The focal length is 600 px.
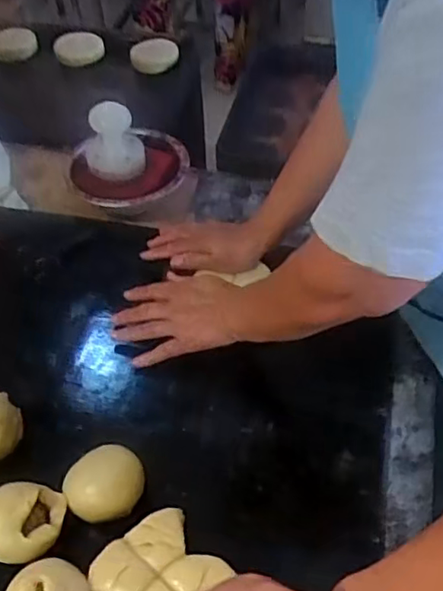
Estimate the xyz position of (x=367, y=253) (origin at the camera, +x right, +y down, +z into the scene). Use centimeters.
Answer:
(10.4, -2.9, 42.7)

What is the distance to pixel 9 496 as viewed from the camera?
21.49 inches

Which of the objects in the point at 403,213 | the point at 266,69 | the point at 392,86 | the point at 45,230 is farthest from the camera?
the point at 266,69

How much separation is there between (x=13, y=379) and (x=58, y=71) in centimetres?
73.0

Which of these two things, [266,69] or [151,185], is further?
[266,69]

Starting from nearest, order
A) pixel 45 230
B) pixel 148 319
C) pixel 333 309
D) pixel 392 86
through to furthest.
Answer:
pixel 392 86, pixel 333 309, pixel 148 319, pixel 45 230

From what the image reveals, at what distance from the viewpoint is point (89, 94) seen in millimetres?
1218

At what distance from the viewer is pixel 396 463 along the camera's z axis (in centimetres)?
64.4

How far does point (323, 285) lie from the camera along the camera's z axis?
0.487m

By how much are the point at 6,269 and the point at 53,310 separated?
89 millimetres

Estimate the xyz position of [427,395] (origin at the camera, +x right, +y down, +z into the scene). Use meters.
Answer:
(0.253, 0.123, 0.712)

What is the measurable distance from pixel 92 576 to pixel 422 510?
1.130 ft

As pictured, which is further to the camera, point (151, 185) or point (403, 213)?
point (151, 185)

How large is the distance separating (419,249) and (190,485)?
35.5 cm

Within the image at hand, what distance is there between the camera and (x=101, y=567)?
51.8 centimetres

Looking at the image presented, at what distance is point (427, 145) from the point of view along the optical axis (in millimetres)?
360

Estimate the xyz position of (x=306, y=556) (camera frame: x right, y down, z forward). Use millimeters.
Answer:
(84, 259, 562)

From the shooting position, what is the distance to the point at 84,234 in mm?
895

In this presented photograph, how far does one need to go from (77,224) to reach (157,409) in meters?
0.354

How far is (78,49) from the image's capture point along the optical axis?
1.295 metres

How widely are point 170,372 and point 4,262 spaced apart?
299 millimetres

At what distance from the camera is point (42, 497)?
22.20 inches
